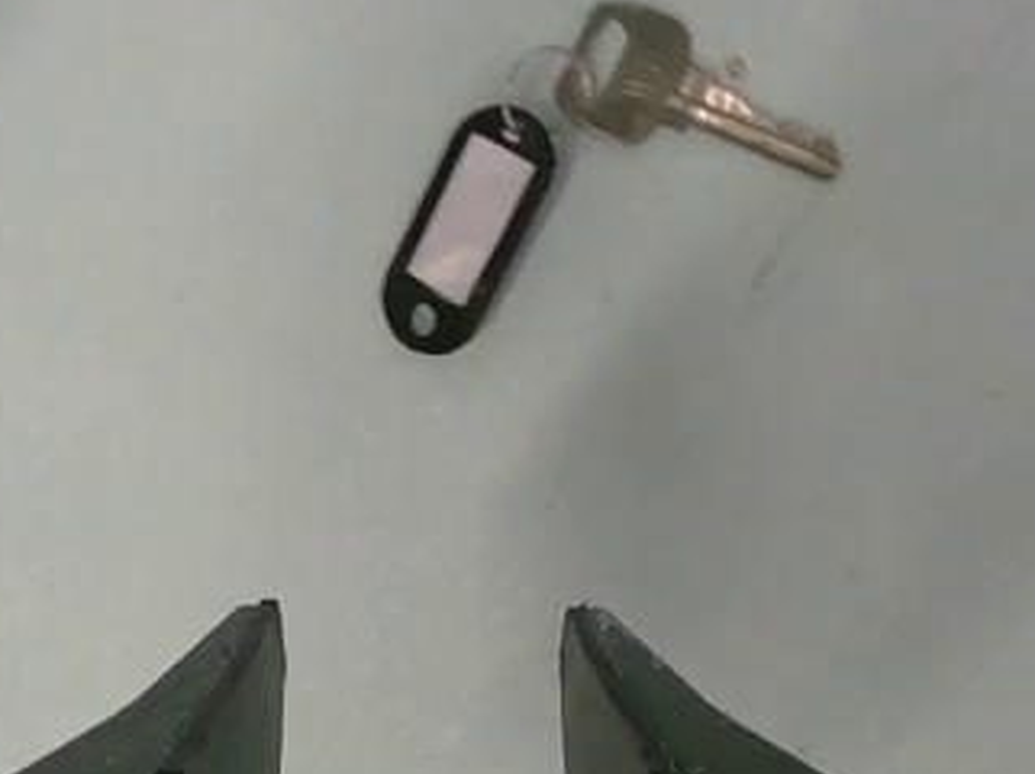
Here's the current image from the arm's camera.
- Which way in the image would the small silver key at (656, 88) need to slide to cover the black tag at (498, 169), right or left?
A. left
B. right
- A. left
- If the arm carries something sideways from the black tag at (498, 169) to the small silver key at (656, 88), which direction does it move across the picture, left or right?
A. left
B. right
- B. right
